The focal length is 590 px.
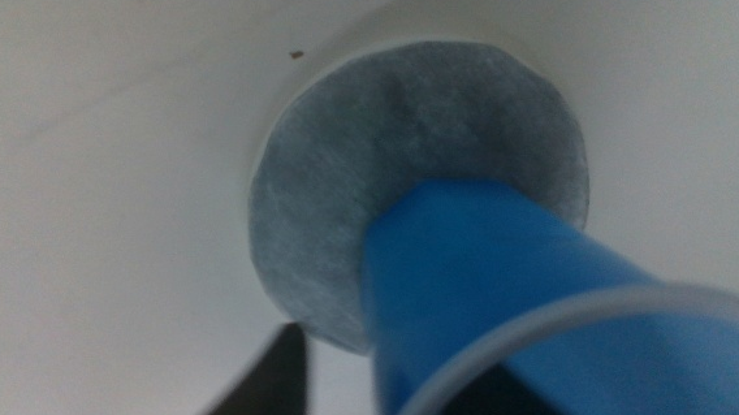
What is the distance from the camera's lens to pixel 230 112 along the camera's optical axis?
13.0 centimetres

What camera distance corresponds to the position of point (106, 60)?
0.122 metres

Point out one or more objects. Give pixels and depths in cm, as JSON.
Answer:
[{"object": "speckled grey cup mat", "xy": [392, 135], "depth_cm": 13.6}]

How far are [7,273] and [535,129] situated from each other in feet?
0.424

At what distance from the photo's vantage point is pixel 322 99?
0.131m

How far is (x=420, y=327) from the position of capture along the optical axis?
0.445 feet

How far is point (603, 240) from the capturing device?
6.38 inches

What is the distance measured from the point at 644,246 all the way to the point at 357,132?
0.089 meters

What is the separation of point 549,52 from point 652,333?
0.091m

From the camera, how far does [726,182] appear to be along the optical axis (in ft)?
0.530

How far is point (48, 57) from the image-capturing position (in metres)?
0.120

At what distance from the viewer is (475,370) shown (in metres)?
0.093

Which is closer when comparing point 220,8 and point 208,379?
point 220,8

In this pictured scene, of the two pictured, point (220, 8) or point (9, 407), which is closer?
point (220, 8)

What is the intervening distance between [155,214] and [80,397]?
58mm

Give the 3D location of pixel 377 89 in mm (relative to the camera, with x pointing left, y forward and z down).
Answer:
(-2, 131, -26)

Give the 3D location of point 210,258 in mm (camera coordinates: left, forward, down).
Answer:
(39, 143, 12)
